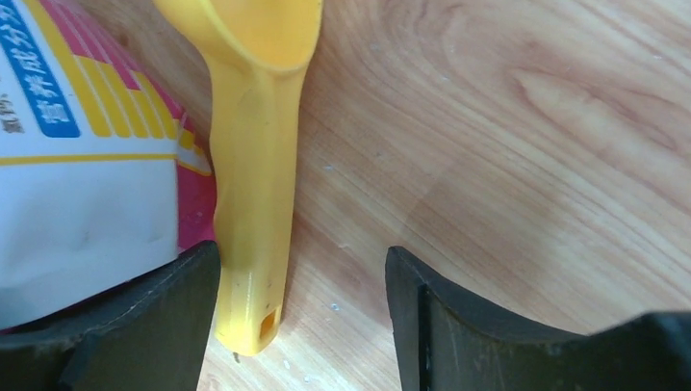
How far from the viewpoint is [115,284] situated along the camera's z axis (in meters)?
0.095

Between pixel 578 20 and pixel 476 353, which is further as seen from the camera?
pixel 578 20

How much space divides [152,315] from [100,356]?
0.022 m

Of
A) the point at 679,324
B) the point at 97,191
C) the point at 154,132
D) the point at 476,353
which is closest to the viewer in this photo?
the point at 679,324

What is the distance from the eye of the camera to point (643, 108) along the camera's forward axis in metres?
0.119

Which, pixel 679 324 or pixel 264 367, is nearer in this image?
pixel 679 324

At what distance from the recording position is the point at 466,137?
136mm

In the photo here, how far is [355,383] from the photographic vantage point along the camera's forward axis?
0.172 m

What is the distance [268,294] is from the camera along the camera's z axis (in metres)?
0.150

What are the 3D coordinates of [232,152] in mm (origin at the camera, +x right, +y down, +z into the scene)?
(-36, -13, 128)

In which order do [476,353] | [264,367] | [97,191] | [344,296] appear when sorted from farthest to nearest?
[264,367] > [344,296] > [97,191] > [476,353]

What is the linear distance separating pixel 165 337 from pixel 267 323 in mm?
68

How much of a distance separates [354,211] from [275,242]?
0.032m

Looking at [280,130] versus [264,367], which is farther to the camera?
[264,367]

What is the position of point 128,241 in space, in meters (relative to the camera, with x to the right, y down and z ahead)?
(-0.055, 0.012, 0.100)

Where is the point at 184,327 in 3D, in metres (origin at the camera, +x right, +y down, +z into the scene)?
(-0.043, 0.036, 0.108)

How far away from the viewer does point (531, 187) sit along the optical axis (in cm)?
13.3

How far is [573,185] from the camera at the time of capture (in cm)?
12.9

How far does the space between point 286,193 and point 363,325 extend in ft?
0.208

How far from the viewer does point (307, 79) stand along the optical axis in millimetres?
150

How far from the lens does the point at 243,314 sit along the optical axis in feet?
0.495

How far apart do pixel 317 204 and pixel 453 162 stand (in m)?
0.053

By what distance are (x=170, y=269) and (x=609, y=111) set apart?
0.131 metres
